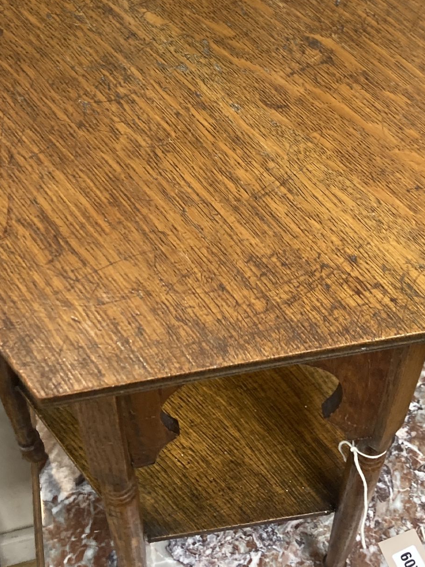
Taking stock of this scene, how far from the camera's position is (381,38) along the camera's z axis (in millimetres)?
598

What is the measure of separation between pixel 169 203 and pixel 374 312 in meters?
0.13

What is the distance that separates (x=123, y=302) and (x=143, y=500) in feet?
1.49

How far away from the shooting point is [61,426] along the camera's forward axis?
0.87 metres

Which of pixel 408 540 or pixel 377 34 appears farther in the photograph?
pixel 408 540

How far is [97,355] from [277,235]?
4.8 inches

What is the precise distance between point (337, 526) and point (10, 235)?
53 centimetres

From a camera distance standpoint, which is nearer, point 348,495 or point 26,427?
point 348,495

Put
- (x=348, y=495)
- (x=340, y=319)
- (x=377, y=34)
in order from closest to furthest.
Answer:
1. (x=340, y=319)
2. (x=377, y=34)
3. (x=348, y=495)

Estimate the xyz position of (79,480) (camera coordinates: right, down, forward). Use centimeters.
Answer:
(-16, 23, 113)

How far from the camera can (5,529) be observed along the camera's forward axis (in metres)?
1.67

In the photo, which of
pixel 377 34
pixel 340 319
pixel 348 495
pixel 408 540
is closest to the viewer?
pixel 340 319

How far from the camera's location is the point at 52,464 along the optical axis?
1.13m

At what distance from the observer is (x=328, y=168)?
55 centimetres

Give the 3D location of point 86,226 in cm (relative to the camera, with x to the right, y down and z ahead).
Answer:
(-7, -3, 53)

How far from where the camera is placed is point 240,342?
19.6 inches

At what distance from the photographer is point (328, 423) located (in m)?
0.91

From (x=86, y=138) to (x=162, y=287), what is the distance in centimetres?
12

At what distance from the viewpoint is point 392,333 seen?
1.65 feet

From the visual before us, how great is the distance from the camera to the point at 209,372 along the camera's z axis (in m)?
0.50

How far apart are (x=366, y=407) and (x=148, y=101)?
0.87 ft

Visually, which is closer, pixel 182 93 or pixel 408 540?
pixel 182 93

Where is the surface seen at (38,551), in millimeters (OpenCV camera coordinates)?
(-202, 307, 1112)
